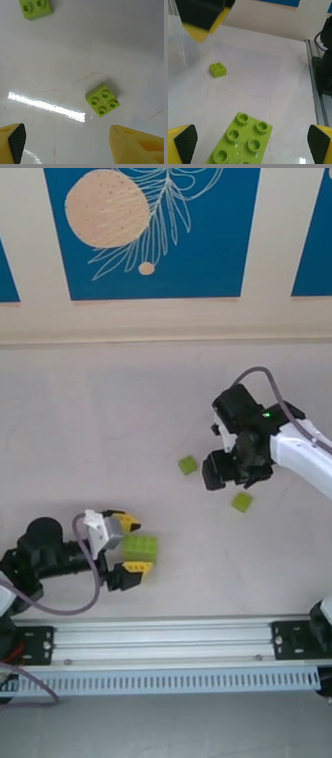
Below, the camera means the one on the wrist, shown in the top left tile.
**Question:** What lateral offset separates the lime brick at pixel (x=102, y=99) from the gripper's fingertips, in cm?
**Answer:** right: 4.5

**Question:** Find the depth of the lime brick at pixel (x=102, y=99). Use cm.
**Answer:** 17.0

